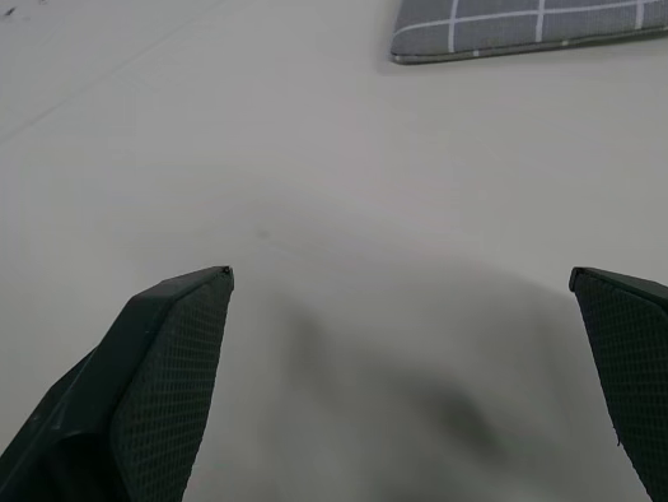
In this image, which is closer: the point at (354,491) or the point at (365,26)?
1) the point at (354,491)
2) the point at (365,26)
1

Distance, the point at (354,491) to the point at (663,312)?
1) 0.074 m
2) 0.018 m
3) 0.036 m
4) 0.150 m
1

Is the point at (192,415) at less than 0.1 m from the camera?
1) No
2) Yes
2

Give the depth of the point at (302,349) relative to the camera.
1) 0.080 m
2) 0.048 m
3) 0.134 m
3

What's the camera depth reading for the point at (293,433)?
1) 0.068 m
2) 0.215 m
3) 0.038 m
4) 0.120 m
4

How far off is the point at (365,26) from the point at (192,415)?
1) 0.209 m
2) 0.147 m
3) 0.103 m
1

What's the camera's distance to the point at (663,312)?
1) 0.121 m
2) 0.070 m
2

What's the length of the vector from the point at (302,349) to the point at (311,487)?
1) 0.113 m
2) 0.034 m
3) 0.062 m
2

